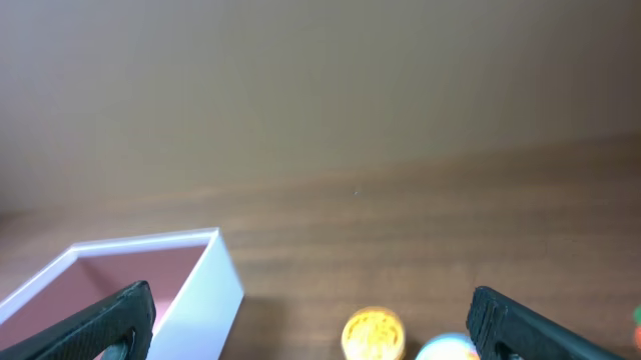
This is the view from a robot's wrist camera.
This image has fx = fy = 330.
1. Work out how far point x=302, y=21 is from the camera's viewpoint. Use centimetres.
51.9cm from the camera.
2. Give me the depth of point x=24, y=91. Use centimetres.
I'd say 66.1cm.
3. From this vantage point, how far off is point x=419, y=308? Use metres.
It's about 0.312m away.
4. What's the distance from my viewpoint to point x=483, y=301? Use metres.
Roughly 0.088m.
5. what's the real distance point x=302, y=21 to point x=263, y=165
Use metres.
Roughly 0.277m in a straight line.
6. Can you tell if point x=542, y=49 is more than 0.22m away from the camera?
Yes.
